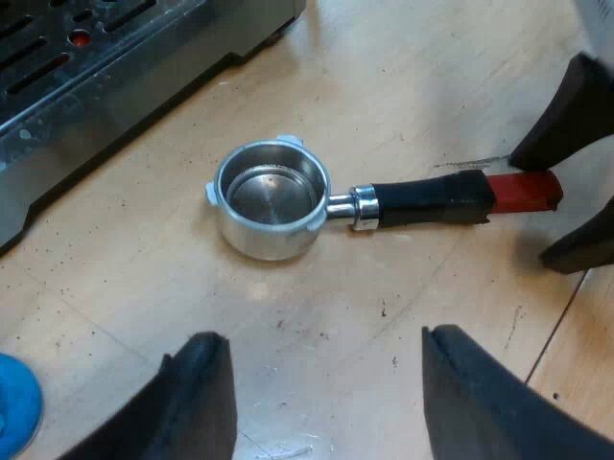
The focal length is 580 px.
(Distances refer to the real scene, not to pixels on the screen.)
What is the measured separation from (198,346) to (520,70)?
40.6cm

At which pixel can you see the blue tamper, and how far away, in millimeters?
(14, 407), 243 millimeters

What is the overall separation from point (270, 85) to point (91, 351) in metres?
0.203

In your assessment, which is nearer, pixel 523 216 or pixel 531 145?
pixel 531 145

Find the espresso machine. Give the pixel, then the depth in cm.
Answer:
(115, 67), 29.5 cm

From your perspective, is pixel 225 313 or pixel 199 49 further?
pixel 199 49

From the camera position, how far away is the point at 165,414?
85 mm

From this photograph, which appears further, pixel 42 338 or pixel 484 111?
pixel 484 111

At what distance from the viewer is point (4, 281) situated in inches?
11.26

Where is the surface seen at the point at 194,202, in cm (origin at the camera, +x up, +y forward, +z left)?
(2.4, 32.9, 6.8)

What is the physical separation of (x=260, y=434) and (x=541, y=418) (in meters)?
0.212

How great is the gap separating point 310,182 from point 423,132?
11.9 centimetres

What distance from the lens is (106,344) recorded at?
0.921 feet

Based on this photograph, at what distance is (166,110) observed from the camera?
1.170 ft

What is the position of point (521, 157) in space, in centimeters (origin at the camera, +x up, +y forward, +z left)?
(5.2, 35.1, -12.4)

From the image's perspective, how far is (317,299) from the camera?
1.032ft

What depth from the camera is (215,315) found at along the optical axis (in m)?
0.298

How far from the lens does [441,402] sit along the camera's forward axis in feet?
0.357

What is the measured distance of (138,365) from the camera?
0.279 metres
